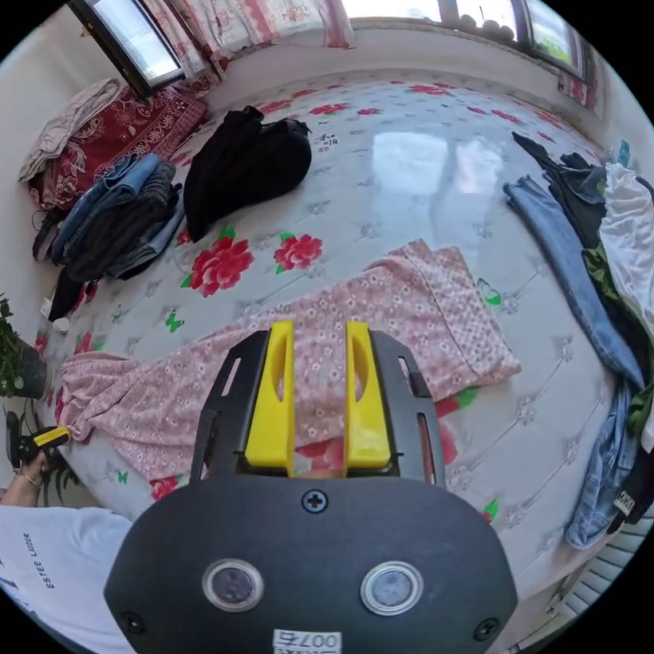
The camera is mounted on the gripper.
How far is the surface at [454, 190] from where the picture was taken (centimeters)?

approximately 40.4 centimeters

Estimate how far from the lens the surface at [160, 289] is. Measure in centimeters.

approximately 46.8 centimeters

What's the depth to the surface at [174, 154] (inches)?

approximately 37.0 inches

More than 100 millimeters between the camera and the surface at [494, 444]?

yes

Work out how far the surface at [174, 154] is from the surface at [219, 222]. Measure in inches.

approximately 44.3 inches

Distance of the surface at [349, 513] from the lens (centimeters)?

approximately 4.2 centimeters

